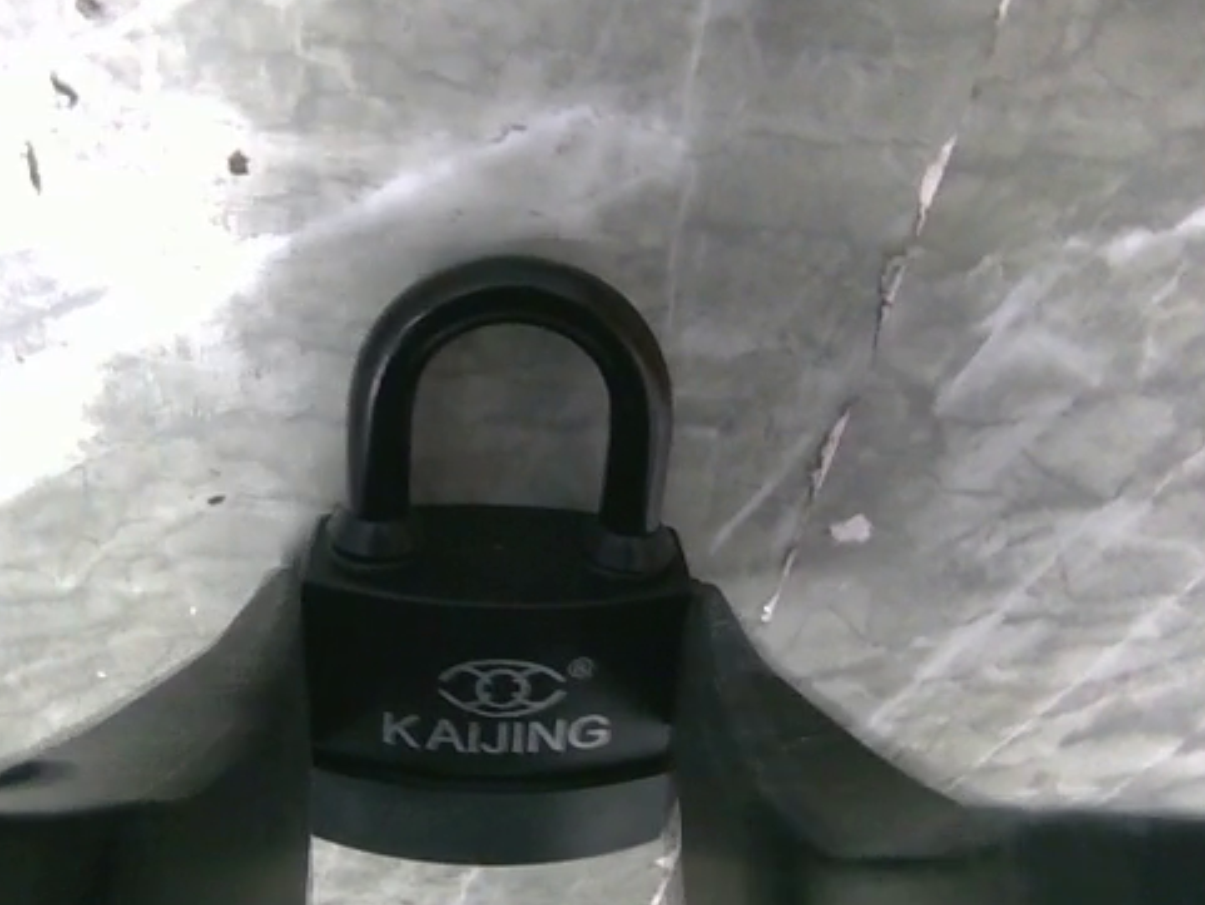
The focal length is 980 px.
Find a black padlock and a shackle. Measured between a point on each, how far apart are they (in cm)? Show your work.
Black padlock: at (492, 645), depth ≈ 12.3 cm
Shackle: at (557, 299), depth ≈ 12.1 cm
Offset across the image ≈ 4.4 cm
Depth offset = 12.3 - 12.1 = 0.2 cm
Total distance = √(offset across the image² + depth offset²) = √(4.4² + 0.2²) = 4.4 cm
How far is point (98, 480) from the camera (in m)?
0.138
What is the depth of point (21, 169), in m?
0.114
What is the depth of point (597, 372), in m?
0.137
